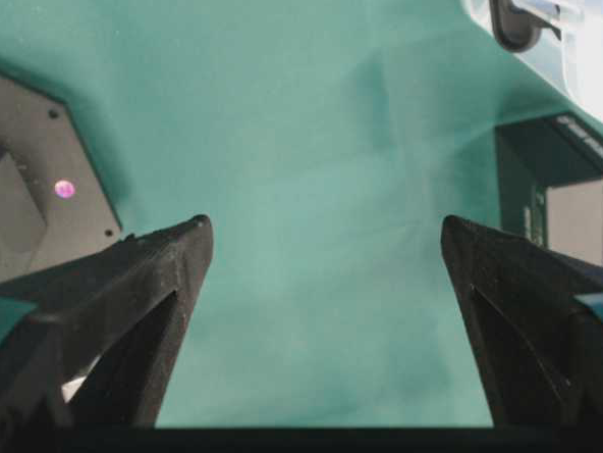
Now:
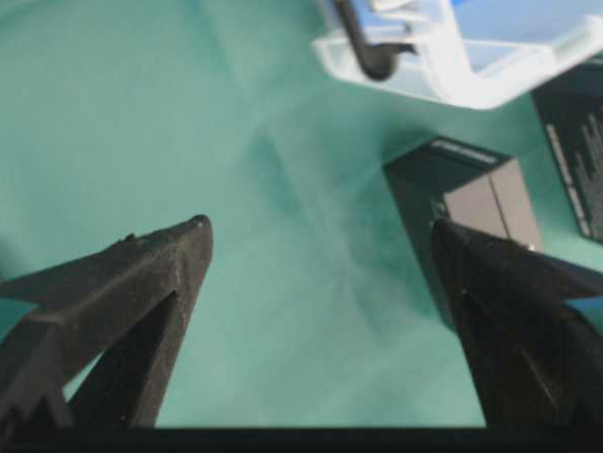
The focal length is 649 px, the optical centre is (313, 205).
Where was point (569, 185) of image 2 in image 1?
out of view
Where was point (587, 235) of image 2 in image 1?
out of view
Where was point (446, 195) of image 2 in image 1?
[550, 189]
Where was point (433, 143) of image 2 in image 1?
[559, 117]
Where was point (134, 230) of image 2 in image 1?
[219, 125]
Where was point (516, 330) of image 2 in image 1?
on the gripper
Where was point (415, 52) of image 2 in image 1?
[558, 36]
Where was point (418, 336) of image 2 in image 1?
hidden
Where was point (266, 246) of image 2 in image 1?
[346, 176]
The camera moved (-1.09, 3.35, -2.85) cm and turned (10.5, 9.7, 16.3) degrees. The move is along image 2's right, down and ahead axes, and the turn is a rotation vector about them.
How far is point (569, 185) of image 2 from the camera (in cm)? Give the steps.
Match in image 1: out of view, so can't triangulate
Depth ~ 50.2 cm
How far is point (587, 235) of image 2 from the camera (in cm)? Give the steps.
Match in image 1: out of view, so can't triangulate
Depth ~ 52.1 cm
